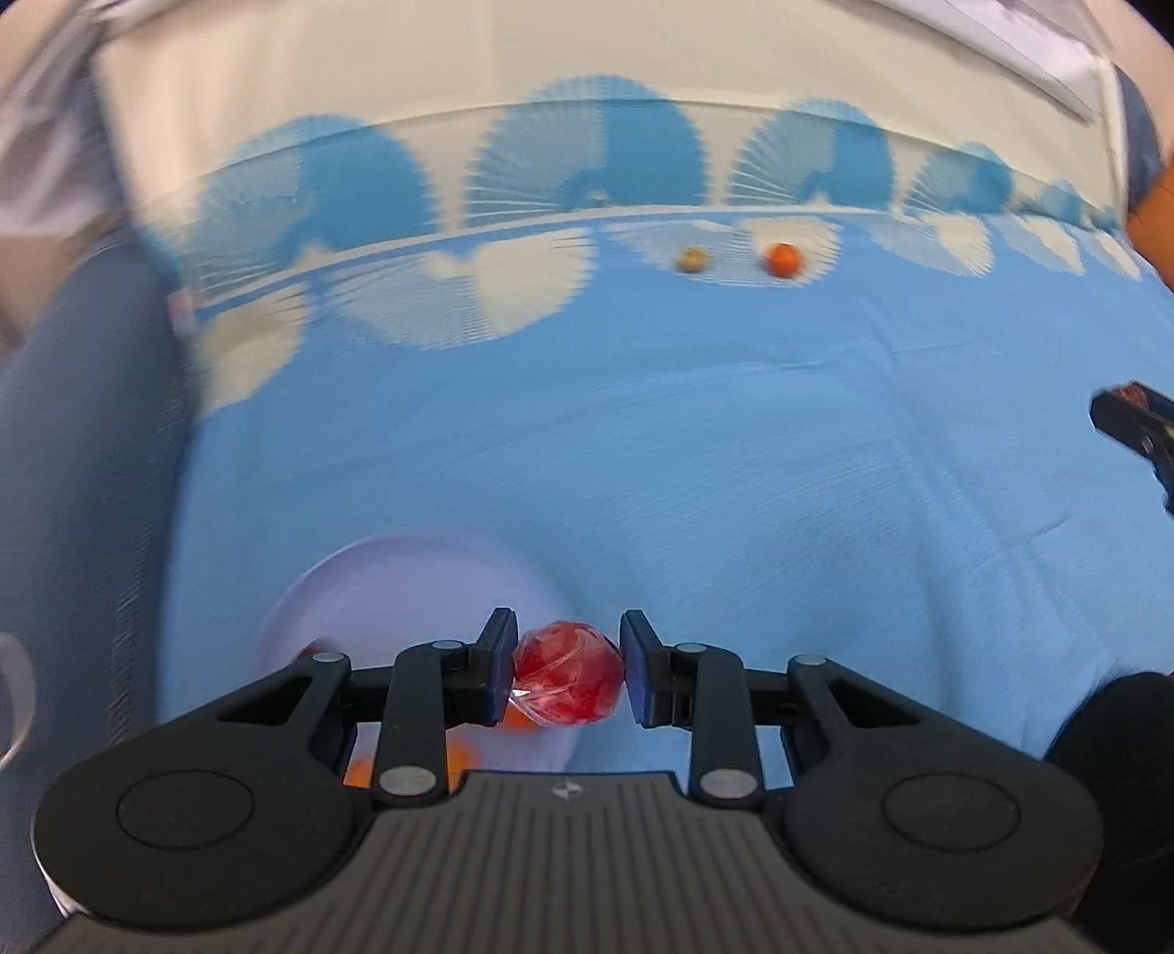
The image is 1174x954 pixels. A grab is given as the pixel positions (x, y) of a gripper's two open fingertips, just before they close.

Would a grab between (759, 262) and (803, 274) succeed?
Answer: Yes

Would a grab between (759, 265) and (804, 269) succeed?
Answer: Yes

